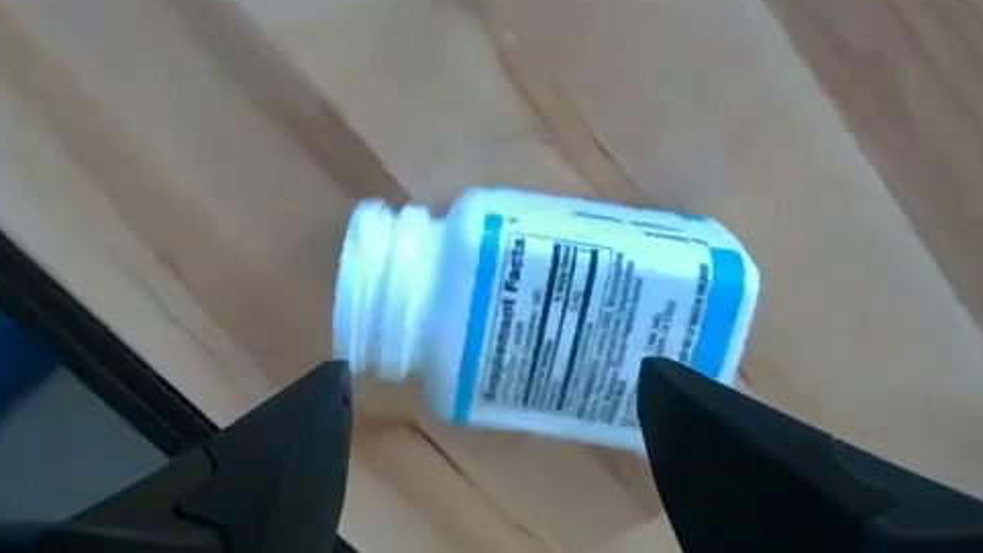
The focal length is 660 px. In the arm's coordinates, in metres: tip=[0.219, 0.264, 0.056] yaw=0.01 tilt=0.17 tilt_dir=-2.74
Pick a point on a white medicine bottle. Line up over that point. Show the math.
White medicine bottle: at (514, 298)
Spot straight below the gripper: (518, 305)
Error right in the picture: about -0.001 m
Error up in the picture: about 0.002 m
Picture right, in the arm's axes = (cos(yaw), sin(yaw)) = (cos(0.01), sin(0.01)) = (1.000, 0.010)
Picture up, in the arm's axes = (-sin(yaw), cos(yaw)) = (-0.010, 1.000)
Move = error right * picture right + error up * picture up = -0.001 * (1.000, 0.010) + 0.002 * (-0.010, 1.000) = (-0.001, 0.002) m
Goal = tip + move = (0.219, 0.264) + (-0.001, 0.002) = (0.218, 0.266) m
Distance to move = sqrt((-0.001)^2 + 0.002^2) = 0.002 m
Lined up already (within 0.02 m)? 0.002 < 0.02, so yes
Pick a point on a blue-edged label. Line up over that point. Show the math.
Blue-edged label: at (486, 268)
Spot straight below the gripper: (518, 305)
Error right in the picture: about -0.007 m
Error up in the picture: about 0.008 m
Picture right, in the arm's axes = (cos(yaw), sin(yaw)) = (cos(0.01), sin(0.01)) = (1.000, 0.010)
Picture up, in the arm's axes = (-sin(yaw), cos(yaw)) = (-0.010, 1.000)
Move = error right * picture right + error up * picture up = -0.007 * (1.000, 0.010) + 0.008 * (-0.010, 1.000) = (-0.007, 0.008) m
Goal = tip + move = (0.219, 0.264) + (-0.007, 0.008) = (0.212, 0.272) m
Distance to move = sqrt((-0.007)^2 + 0.008^2) = 0.011 m
Lined up already (within 0.02 m)? 0.011 < 0.02, so yes
